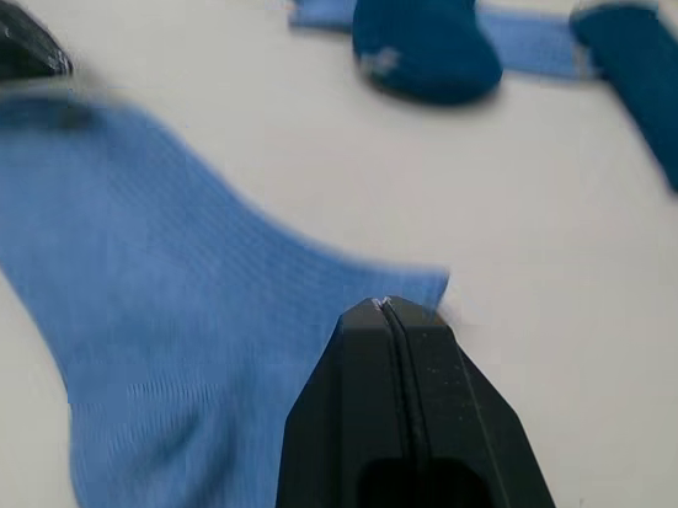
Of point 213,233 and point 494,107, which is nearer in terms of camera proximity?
point 213,233

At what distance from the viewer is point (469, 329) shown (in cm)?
13.5

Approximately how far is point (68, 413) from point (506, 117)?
0.204 meters

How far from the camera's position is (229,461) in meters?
0.099

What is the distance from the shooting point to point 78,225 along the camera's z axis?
0.507 ft

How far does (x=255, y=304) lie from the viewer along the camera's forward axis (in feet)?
0.440

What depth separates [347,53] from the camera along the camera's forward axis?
257 mm

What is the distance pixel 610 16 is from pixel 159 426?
0.318 meters

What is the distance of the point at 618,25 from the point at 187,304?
11.24 inches

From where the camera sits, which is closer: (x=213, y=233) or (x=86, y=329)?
(x=86, y=329)

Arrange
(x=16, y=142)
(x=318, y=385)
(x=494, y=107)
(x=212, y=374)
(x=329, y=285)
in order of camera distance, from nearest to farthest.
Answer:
(x=318, y=385), (x=212, y=374), (x=329, y=285), (x=16, y=142), (x=494, y=107)

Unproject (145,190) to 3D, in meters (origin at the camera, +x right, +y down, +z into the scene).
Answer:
(-0.068, -0.022, 0.168)

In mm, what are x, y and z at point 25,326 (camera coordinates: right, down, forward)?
(-86, 20, 129)

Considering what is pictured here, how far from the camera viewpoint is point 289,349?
123 mm

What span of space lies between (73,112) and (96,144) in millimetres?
28

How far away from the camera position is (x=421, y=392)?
63 millimetres

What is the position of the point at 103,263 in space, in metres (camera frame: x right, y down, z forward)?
(-0.071, 0.003, 0.144)

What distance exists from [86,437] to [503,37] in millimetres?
288

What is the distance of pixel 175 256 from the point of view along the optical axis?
0.484 ft

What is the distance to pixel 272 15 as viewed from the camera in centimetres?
28.8

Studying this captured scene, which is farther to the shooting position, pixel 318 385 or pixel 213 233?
pixel 213 233

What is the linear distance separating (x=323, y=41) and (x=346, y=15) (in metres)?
0.029

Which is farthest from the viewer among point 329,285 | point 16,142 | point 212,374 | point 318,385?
point 16,142
